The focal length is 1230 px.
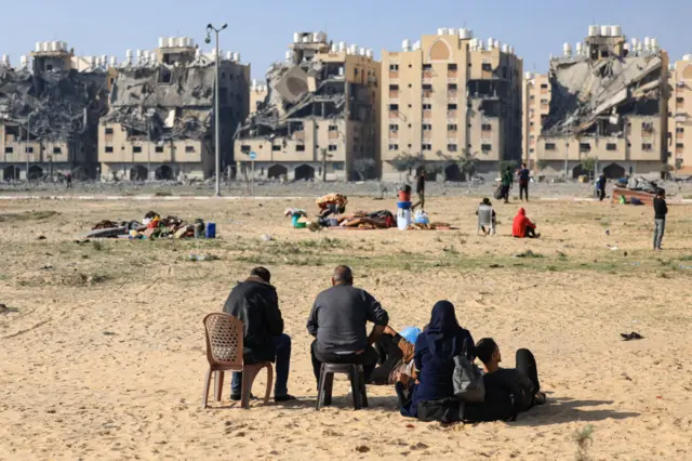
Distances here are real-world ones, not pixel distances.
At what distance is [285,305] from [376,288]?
2.66 metres

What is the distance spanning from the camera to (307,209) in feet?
168

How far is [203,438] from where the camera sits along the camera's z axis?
10.1 m

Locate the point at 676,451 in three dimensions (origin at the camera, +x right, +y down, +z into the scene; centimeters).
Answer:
(253, 169, 941)

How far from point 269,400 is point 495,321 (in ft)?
20.6

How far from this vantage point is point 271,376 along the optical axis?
1159 cm

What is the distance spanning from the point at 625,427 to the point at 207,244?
20884mm

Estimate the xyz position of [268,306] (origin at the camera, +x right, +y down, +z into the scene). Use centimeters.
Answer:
(-72, 71, 1144)

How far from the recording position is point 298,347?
15.3 meters

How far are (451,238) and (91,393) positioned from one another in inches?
821

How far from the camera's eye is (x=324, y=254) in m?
27.7

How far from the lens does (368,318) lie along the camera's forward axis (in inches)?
443

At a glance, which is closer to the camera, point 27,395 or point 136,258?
point 27,395

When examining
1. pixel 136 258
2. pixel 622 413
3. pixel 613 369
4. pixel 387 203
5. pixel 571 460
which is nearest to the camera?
pixel 571 460

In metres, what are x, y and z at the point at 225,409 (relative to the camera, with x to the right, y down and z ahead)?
(-1.12, 1.66, 11.38)

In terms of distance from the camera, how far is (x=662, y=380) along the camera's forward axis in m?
12.5

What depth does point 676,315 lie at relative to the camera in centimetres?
1795

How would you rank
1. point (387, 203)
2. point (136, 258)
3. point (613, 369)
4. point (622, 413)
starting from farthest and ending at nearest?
point (387, 203)
point (136, 258)
point (613, 369)
point (622, 413)

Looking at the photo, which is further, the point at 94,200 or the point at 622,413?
the point at 94,200

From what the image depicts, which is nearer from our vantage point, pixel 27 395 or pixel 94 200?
pixel 27 395

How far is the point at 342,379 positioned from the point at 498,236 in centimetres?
2059

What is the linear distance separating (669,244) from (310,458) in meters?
24.1

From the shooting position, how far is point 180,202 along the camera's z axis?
190 feet
